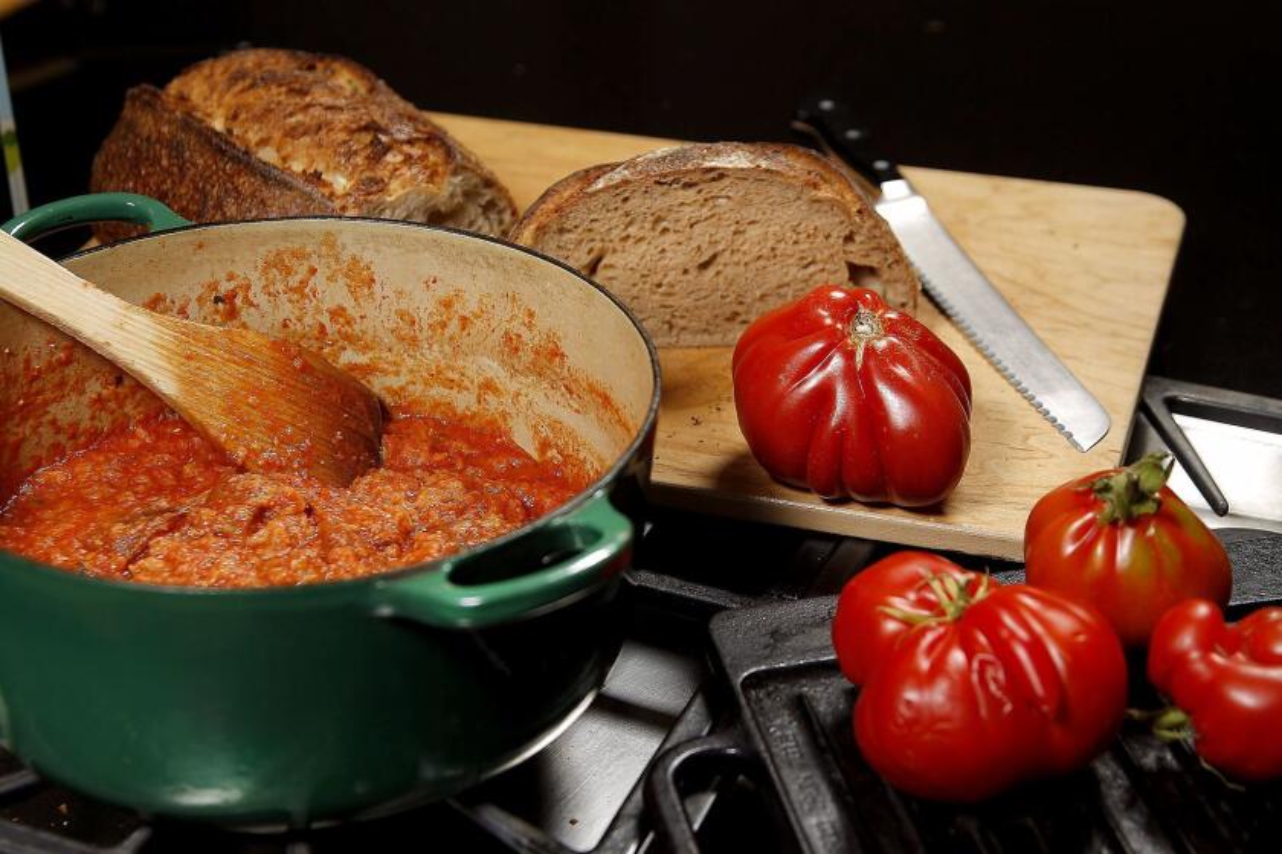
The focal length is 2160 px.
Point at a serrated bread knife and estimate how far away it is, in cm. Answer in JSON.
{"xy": [960, 284], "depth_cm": 107.3}
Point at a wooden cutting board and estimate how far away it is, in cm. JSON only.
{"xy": [1014, 244], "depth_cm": 112.6}
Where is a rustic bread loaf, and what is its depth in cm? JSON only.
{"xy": [293, 147], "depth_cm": 106.0}
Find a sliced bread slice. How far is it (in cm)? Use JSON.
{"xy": [716, 237], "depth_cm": 104.9}
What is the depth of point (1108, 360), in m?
1.03
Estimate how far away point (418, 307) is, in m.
0.92
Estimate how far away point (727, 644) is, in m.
0.80
